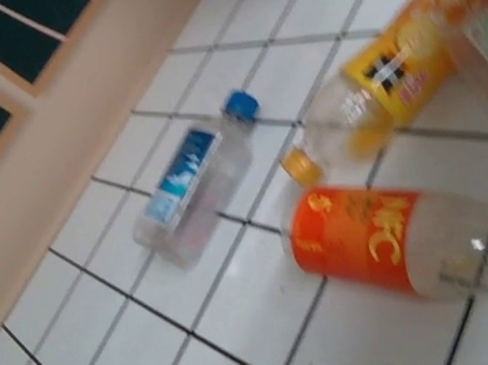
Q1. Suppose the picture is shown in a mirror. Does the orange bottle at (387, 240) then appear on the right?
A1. no

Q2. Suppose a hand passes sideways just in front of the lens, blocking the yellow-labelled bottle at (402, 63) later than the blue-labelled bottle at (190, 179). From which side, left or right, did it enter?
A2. left

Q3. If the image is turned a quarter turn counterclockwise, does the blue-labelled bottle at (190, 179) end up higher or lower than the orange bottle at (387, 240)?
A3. lower

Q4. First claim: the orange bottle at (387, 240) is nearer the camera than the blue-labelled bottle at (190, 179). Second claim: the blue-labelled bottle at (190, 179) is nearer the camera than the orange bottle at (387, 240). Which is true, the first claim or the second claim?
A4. the first claim

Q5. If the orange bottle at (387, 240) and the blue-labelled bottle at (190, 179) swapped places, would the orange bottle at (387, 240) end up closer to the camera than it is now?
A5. no

